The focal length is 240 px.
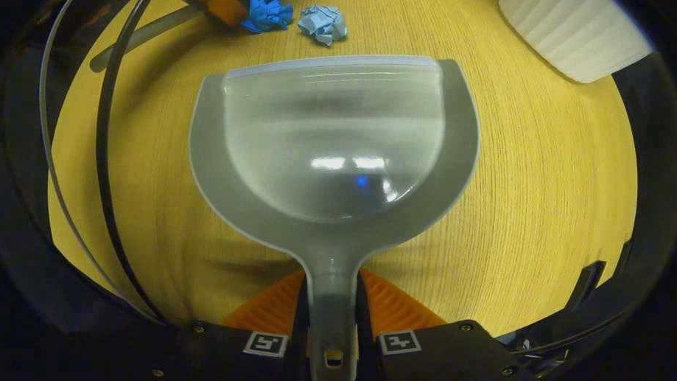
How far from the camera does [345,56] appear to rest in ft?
0.52

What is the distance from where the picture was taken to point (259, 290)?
165 millimetres

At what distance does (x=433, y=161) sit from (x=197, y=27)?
0.30 metres

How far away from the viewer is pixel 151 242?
17.2 cm

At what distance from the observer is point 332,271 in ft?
0.43

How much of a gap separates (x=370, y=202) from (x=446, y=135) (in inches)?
3.11

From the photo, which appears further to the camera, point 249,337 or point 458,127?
point 458,127

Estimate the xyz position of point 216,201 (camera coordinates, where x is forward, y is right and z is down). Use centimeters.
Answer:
(13.9, -7.9, 1.0)

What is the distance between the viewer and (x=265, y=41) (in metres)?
0.17

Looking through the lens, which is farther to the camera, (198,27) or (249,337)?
(198,27)

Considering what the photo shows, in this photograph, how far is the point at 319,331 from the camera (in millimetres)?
104

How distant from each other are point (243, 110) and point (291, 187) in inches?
3.18

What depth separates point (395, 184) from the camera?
0.536 feet

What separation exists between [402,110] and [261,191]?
0.411ft

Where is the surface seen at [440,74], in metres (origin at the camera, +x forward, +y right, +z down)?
(0.154, 0.083, -0.102)

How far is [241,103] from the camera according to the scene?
166 millimetres

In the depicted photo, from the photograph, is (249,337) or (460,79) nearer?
(249,337)

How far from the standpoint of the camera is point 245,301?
0.542 ft

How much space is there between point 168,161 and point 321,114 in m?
0.15

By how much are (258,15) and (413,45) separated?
0.470 ft

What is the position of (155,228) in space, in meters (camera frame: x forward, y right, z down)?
(0.171, -0.172, 0.046)
